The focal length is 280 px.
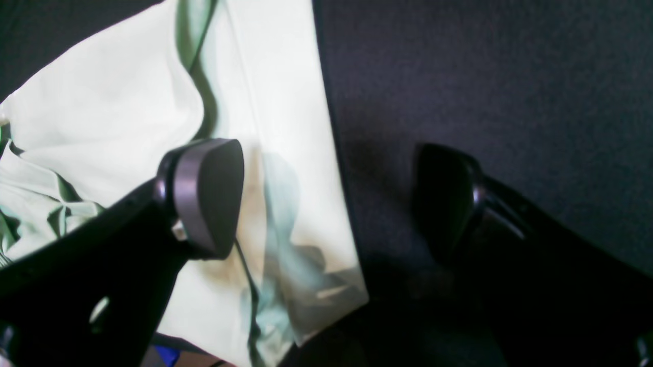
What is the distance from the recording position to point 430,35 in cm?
11.0

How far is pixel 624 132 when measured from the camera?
3.87 inches

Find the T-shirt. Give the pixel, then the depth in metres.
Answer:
[266, 77], 0.133 metres

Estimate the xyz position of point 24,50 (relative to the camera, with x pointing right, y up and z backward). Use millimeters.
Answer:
(-198, 88, -179)

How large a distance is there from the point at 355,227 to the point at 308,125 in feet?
0.177

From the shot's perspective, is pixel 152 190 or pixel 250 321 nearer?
pixel 152 190

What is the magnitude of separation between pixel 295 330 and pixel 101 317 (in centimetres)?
11.3

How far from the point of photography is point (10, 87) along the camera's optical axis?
0.623 feet

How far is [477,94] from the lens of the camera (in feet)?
0.359

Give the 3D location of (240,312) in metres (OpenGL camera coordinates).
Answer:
(-0.041, -0.060, -0.131)

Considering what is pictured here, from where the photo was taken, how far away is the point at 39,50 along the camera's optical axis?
6.89 inches

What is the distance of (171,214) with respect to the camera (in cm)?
6.8

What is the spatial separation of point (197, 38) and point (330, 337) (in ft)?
0.550

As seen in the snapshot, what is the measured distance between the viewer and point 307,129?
133 millimetres

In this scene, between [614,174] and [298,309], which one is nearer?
[614,174]

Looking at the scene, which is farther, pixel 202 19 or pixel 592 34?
pixel 202 19

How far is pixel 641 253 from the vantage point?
10.4 centimetres

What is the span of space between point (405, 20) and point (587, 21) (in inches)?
2.43
